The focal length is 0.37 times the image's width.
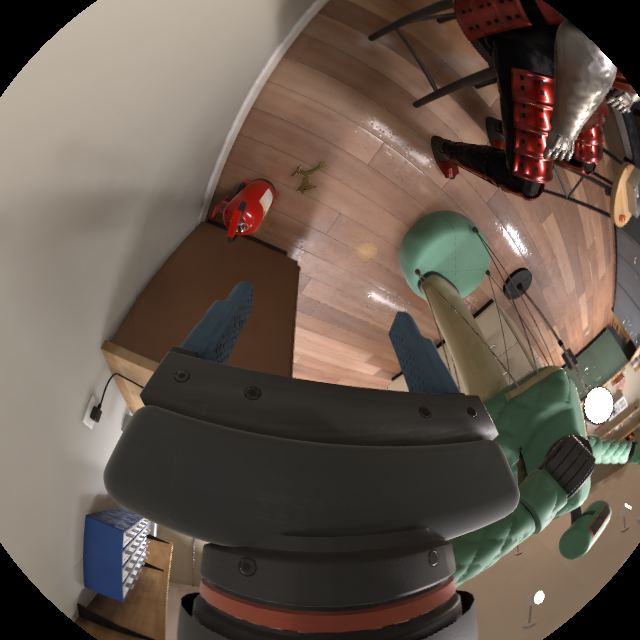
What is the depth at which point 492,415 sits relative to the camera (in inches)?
20.53

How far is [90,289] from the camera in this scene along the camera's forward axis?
1.067 feet

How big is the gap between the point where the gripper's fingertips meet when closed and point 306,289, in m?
1.30

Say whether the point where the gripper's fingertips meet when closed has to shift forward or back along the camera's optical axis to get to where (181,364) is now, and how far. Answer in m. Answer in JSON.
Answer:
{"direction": "back", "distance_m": 0.093}

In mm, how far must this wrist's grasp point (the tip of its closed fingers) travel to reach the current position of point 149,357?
588

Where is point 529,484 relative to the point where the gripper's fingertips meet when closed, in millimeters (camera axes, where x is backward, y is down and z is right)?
(-99, 339, 419)

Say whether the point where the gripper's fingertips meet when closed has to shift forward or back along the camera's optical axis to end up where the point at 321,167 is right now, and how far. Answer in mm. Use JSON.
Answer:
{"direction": "forward", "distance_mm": 752}

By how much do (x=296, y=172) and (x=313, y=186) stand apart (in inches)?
4.14

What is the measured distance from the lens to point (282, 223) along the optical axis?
1118 mm

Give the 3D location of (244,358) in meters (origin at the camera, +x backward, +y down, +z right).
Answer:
(-0.676, 0.116, -0.227)

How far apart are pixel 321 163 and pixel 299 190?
0.549 ft

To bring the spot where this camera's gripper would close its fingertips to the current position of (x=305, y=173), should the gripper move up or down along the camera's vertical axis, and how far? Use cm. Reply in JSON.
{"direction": "up", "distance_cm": 65.9}

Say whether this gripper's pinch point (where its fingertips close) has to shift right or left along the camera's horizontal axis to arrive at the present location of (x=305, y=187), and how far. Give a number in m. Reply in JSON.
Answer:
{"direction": "left", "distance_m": 0.071}

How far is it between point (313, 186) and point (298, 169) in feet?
0.36

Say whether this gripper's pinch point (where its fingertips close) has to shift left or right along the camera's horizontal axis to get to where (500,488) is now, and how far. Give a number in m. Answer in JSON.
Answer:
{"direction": "right", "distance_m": 0.046}

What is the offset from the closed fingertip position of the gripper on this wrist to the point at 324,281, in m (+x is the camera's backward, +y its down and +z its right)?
(-1.240, -0.223, 0.023)

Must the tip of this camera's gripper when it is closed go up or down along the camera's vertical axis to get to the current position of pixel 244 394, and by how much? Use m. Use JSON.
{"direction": "down", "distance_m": 0.026}

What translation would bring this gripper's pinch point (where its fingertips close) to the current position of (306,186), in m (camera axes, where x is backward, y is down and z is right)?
(-0.819, -0.614, -0.066)

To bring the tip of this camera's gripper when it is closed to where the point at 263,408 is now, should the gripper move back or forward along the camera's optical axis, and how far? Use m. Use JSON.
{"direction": "back", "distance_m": 0.098}

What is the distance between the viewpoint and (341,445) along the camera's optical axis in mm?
51
